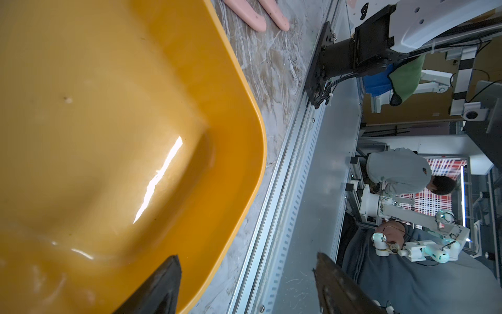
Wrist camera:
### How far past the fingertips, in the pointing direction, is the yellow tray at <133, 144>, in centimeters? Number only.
6.1

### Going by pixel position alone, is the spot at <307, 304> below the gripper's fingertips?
yes

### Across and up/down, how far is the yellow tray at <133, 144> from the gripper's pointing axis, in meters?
0.086 to the left / 0.041 up

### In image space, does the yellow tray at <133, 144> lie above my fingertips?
yes

